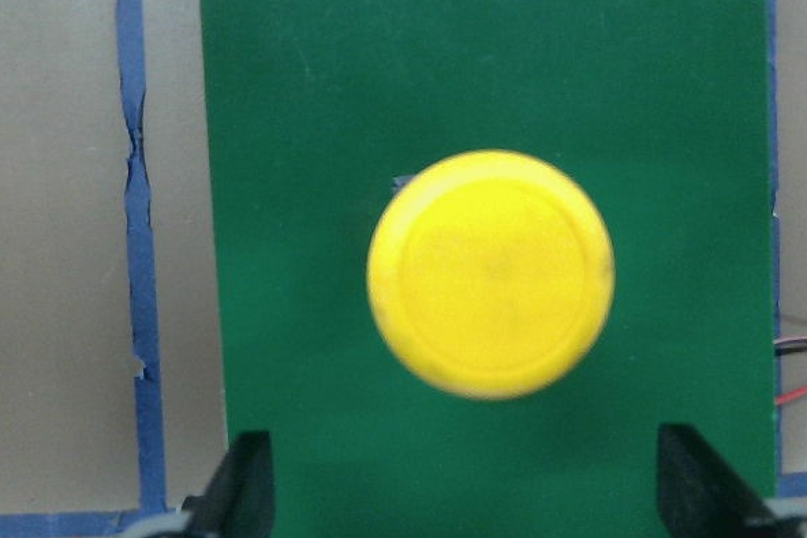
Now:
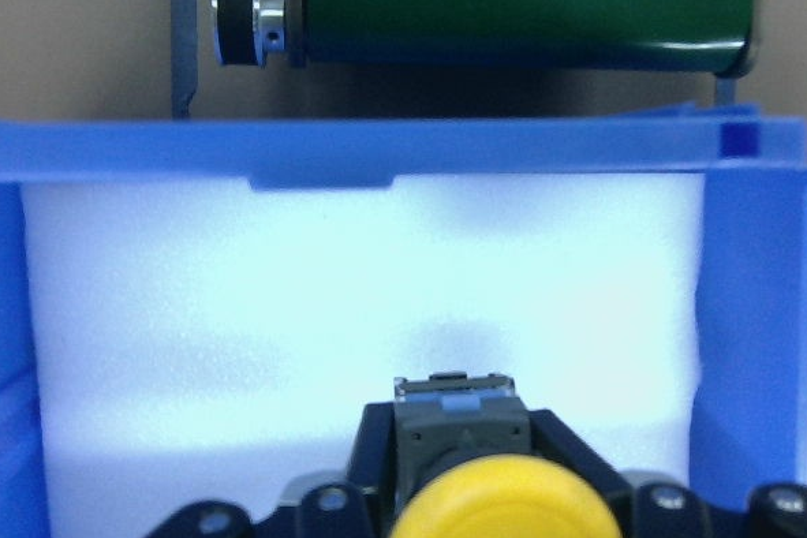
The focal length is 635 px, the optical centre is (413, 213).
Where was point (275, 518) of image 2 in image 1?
on the gripper
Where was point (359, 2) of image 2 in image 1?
out of view
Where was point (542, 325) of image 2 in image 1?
out of view
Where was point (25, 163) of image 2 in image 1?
out of view
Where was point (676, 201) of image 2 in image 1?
out of view
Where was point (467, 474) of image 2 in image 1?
moved
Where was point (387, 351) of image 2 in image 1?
out of view
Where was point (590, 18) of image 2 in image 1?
out of view
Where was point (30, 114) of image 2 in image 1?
out of view
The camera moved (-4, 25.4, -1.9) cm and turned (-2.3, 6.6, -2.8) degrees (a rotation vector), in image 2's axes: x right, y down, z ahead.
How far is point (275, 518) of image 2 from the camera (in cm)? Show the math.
Same point in image 1: it moves with the camera, so can't triangulate
Estimated depth: about 10.6 cm
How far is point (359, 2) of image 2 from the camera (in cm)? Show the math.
Same point in image 1: out of view, so can't triangulate
Estimated depth: about 19.7 cm
